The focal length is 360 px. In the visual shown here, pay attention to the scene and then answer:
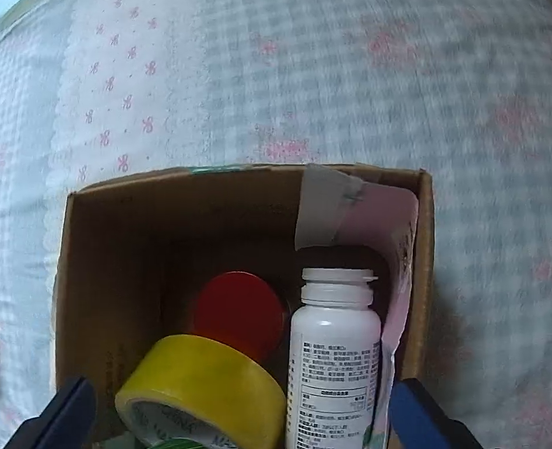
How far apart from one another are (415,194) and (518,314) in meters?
0.131

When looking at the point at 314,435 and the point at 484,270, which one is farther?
the point at 484,270

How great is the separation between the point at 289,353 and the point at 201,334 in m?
0.050

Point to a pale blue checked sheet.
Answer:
[298,57]

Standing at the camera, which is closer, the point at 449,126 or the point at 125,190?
the point at 125,190

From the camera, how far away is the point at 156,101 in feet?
0.916

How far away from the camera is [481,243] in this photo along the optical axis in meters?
0.194

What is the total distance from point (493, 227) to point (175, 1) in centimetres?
33.4

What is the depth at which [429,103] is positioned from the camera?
0.219 m

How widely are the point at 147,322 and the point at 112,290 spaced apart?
0.039m

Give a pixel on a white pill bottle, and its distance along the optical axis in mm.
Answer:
(332, 373), 158 mm

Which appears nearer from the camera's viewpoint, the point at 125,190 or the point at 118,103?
the point at 125,190

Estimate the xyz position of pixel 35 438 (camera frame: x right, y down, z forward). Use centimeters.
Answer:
(-5.9, 5.1, 6.2)

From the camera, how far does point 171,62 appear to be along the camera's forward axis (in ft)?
0.928

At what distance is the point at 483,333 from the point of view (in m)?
0.183

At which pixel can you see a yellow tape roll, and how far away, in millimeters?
(204, 397), 148 millimeters

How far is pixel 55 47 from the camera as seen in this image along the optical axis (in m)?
0.343

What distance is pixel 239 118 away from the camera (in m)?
0.256

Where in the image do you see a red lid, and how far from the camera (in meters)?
(239,315), 0.183 meters

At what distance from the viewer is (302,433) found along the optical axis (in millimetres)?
160

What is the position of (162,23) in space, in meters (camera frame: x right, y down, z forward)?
(-0.102, -0.199, 0.296)
